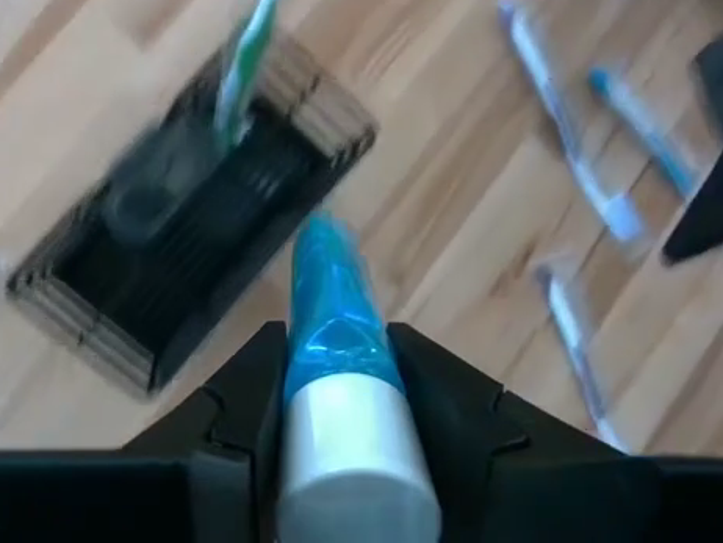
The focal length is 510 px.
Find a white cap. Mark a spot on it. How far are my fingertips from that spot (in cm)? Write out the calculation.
Where the fingertips would meet: at (335, 354), depth ≈ 11.0 cm
White cap: at (359, 496), depth ≈ 6.6 cm
Forward = object depth - fingertip depth = 6.6 - 11.0 = -4.4 cm
Right of the fingertips ≈ -0.1 cm
Down from the fingertips ≈ 1.1 cm
Straight-line distance = √(forward² + right² + down²) = √((-4.4)² + (-0.1)² + 1.1²) = 4.5 cm
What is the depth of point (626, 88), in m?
0.361
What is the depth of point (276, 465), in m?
0.079
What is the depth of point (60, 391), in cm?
29.3
